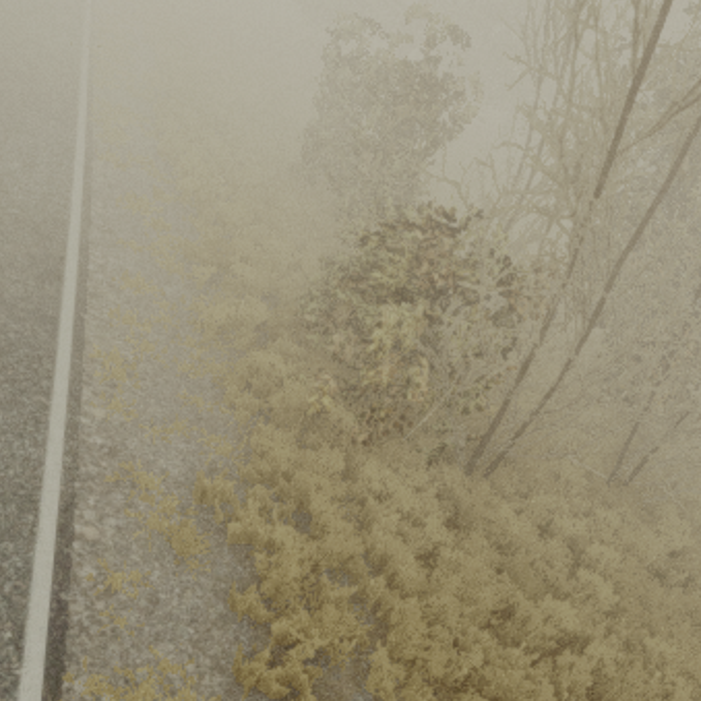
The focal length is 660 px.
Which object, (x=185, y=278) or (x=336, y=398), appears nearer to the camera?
(x=336, y=398)

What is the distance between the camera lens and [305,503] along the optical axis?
802cm

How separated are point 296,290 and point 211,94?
12625 mm

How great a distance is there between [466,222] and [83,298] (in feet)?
18.8

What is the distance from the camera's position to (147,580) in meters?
6.46

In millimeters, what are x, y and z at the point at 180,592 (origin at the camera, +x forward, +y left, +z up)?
(6477, 1747, -2500)

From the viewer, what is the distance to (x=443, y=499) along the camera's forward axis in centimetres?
982

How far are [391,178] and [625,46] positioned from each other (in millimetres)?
4954

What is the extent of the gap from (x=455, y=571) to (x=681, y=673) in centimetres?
343

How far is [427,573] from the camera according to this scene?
8.37 m

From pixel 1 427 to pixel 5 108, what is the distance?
1004cm

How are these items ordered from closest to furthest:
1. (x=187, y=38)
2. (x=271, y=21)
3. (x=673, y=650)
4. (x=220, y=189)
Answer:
(x=673, y=650) → (x=220, y=189) → (x=187, y=38) → (x=271, y=21)

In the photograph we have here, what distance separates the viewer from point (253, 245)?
43.8 feet

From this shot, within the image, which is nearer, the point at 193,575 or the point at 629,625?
the point at 193,575

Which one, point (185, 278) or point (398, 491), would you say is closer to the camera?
point (398, 491)

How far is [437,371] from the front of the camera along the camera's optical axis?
996 centimetres

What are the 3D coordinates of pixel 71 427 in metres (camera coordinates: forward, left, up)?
(7.79, 3.29, -0.95)

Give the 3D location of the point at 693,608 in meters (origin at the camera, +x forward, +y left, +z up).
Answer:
(9.35, -5.16, -3.89)

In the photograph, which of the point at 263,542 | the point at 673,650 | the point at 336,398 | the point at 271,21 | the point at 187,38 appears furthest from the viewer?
the point at 271,21

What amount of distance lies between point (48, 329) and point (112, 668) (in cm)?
511

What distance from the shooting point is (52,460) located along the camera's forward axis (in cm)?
717

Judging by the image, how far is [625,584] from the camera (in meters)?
8.88

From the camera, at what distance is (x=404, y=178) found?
15.4m
